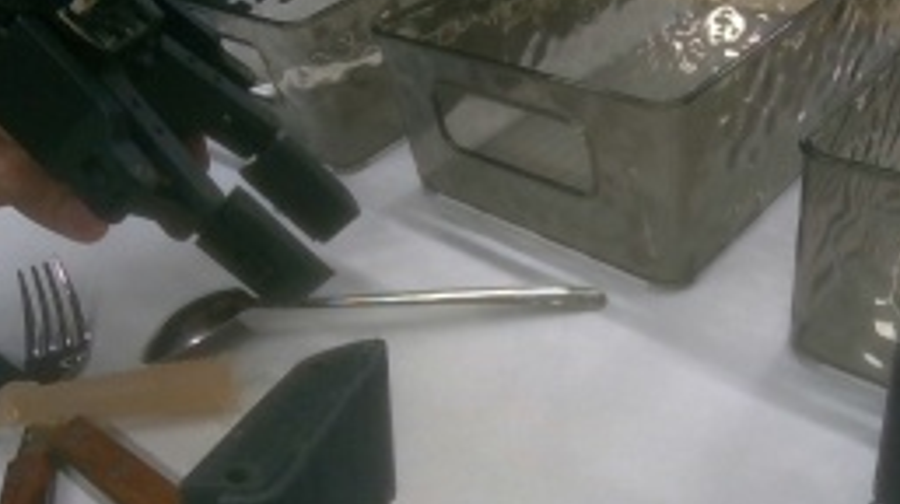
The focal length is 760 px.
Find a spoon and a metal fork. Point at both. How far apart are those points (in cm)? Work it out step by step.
Spoon: at (204, 320), depth: about 29.7 cm
Metal fork: at (57, 334), depth: about 30.7 cm
Gap across the image: about 6.5 cm
Depth gap = 30.7 - 29.7 = 1.0 cm
Straight-line distance = sqrt(gap across the image^2 + depth gap^2) = sqrt(6.5^2 + 1.0^2) = 6.6 cm
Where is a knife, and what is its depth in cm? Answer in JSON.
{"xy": [75, 446], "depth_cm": 24.9}
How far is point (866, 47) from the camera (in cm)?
32.8
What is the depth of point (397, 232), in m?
0.338
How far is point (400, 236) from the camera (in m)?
0.336
